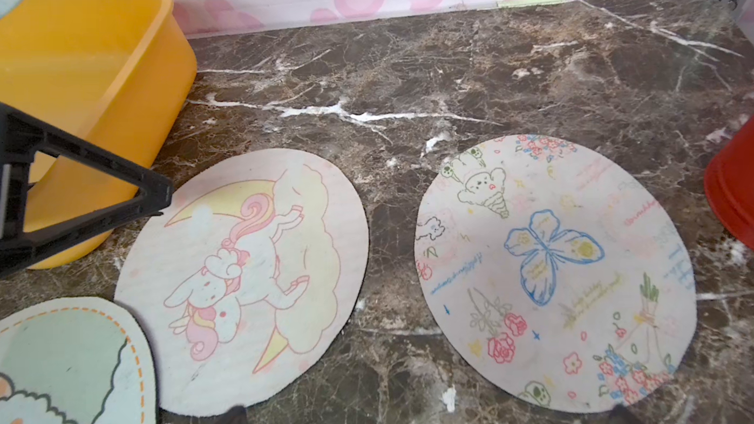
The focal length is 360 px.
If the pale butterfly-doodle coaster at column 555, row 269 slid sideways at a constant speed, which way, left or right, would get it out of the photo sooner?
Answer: right
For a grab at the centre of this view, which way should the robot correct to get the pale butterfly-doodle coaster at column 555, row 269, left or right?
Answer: right
